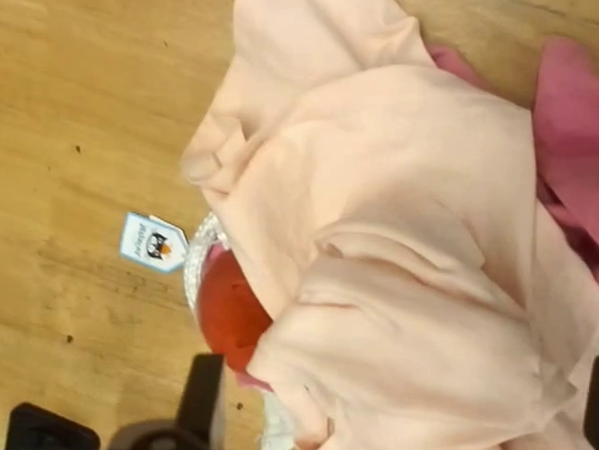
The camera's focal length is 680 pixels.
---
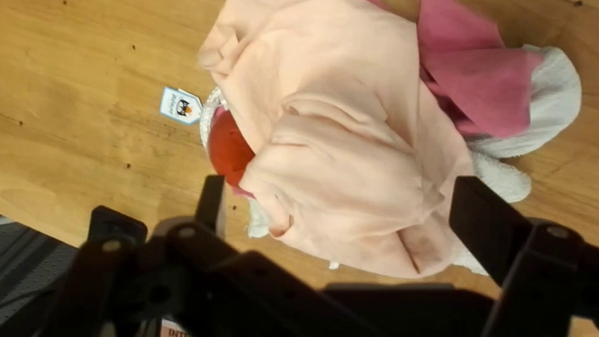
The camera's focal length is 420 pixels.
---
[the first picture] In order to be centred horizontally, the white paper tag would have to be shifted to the right.
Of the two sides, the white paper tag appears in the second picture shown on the left.
